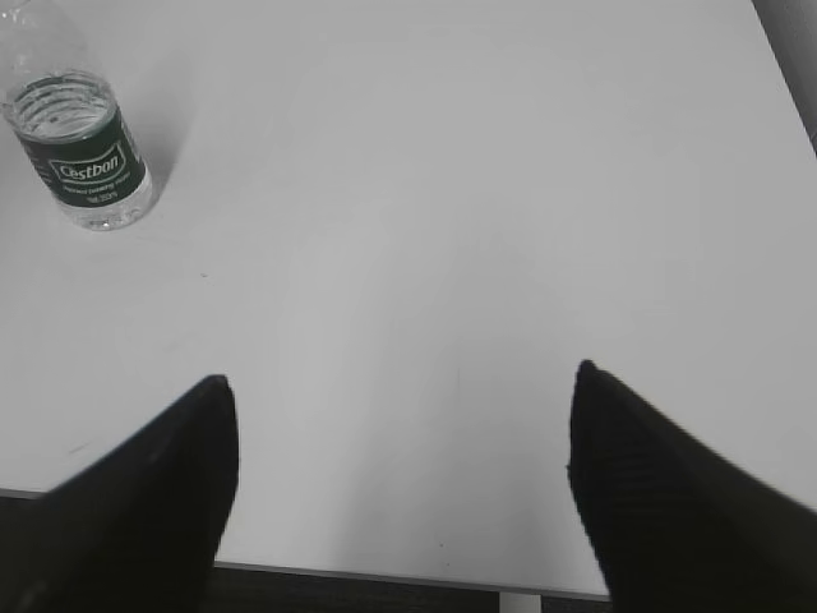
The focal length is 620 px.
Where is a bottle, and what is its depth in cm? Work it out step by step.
Pixel: (83, 153)
Endpoints: (17, 139), (109, 86)
Size in the image = √((109 − 17)² + (139 − 86)²) = 106 px
Real size ≈ 5.8 cm
Depth = focal length × real size ÷ size in the image = 620 × 5.8 ÷ 106 = 33.9 cm
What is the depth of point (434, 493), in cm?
32.5
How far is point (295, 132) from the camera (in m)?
0.476
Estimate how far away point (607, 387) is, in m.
0.110
